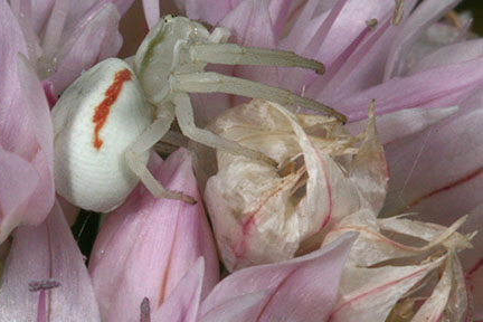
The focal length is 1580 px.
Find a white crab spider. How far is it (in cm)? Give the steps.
Position in the image: (149, 110)
Endpoints: (55, 163), (290, 51)
Span in the image = √((290 − 55)² + (163 − 51)²) = 260 px
Physical span ≈ 1.0 cm
Distance from the camera = focal length × physical span / span in the image = 1580 × 1.0 / 260 = 6.1 cm
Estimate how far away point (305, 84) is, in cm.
6.9
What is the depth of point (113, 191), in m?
0.061
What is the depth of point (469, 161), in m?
0.067
